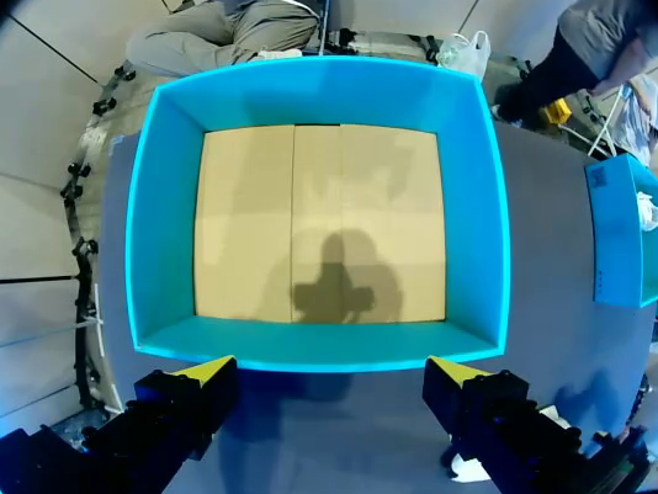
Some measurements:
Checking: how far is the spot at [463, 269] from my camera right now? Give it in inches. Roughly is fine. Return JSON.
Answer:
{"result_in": 11}
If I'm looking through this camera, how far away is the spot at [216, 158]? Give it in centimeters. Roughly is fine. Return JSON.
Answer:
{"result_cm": 35}
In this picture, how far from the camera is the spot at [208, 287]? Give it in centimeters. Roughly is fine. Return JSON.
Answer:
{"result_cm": 34}
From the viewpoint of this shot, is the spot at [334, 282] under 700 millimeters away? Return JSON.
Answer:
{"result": true}
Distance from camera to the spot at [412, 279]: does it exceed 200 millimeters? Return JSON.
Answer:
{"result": true}
